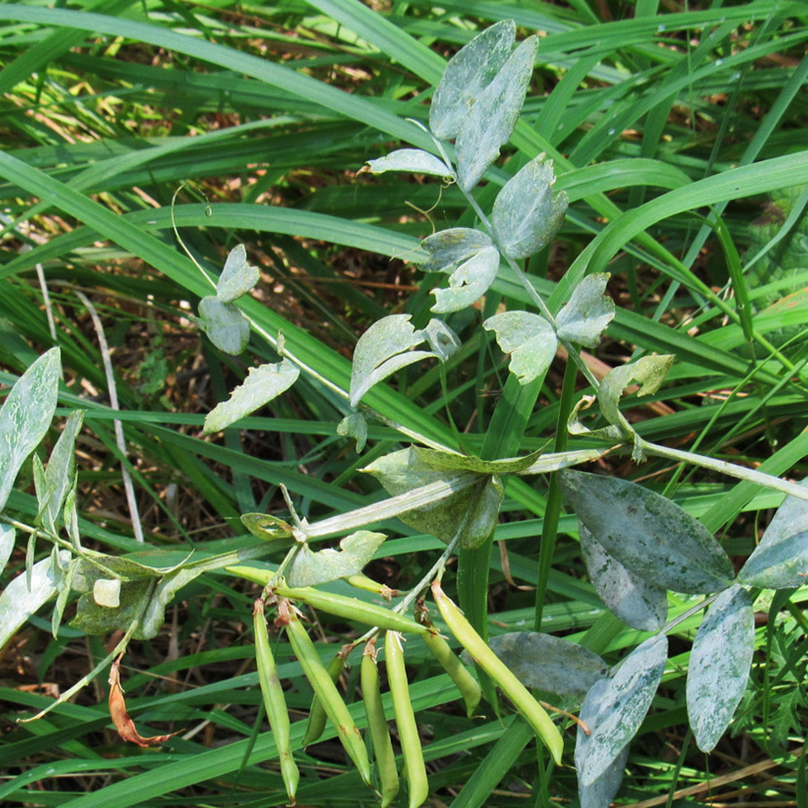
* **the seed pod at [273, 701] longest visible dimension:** 45 mm
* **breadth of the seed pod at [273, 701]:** 5 mm
